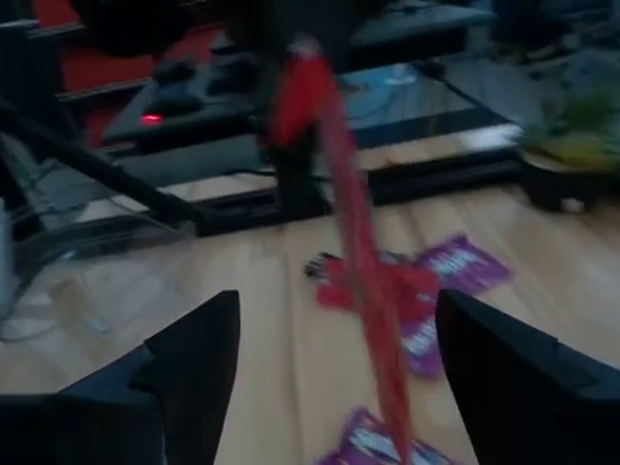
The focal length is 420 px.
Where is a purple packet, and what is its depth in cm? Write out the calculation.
Pixel: (470, 271)
Edge pixels: (435, 246), (489, 288)
Size in pixels = √((489 - 435)² + (288 - 246)²) = 68 px
Physical size ≈ 6.8 cm
Distance from the camera = focal length · physical size / size in pixels = 420 · 6.8 / 68 = 42.0 cm
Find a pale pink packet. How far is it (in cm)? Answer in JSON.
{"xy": [419, 333], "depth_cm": 35.4}
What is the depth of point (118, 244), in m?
0.568
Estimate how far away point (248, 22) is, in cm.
16.5
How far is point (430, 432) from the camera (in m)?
0.288
